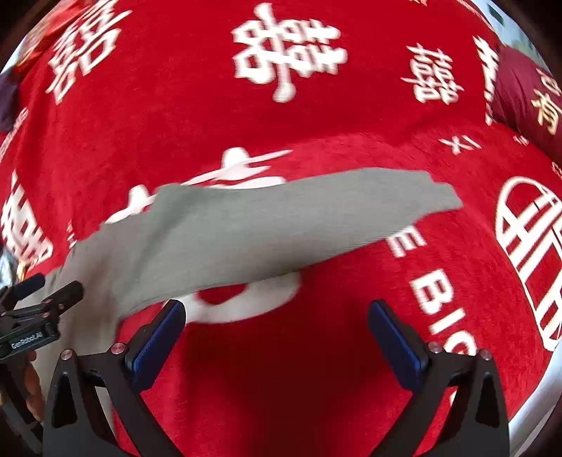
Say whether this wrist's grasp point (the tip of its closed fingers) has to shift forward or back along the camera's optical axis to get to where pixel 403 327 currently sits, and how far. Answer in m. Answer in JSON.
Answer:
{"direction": "back", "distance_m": 0.048}

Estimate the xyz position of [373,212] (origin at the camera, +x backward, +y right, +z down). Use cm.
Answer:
(-19.7, 9.7, -2.5)

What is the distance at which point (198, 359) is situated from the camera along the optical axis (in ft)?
0.433

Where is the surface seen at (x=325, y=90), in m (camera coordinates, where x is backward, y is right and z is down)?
(-0.302, 0.087, -0.254)

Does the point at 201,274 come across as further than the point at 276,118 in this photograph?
No

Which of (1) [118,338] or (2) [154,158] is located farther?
(2) [154,158]

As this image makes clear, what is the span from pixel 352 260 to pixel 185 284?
144mm

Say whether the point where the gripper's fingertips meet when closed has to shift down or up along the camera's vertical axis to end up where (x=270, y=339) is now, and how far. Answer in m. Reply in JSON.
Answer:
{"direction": "down", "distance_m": 0.032}

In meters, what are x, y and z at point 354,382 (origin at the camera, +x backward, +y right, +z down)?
(-0.106, 0.049, 0.090)

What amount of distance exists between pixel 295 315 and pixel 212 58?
1.230 feet

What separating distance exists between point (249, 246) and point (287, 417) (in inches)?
5.61

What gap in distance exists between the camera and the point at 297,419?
0.096m

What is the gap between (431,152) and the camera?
0.293 meters

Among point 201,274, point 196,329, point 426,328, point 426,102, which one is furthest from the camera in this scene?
point 426,102

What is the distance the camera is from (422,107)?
32.3 centimetres

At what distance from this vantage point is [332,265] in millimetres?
168

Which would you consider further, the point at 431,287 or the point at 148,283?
the point at 148,283

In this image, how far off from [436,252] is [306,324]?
0.130 m

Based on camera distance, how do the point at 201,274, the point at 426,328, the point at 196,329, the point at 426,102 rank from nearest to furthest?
the point at 426,328 < the point at 196,329 < the point at 201,274 < the point at 426,102

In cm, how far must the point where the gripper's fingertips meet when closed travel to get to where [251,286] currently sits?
4.4

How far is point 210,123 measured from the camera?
12.27 inches

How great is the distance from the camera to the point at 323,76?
0.286 m

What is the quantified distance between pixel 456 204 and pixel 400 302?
14.9cm

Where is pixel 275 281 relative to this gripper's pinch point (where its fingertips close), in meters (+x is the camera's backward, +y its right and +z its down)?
(-0.039, -0.001, -0.002)

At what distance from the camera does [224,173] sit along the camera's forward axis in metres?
0.332

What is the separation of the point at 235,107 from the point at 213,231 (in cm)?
22.5

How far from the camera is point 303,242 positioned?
188mm
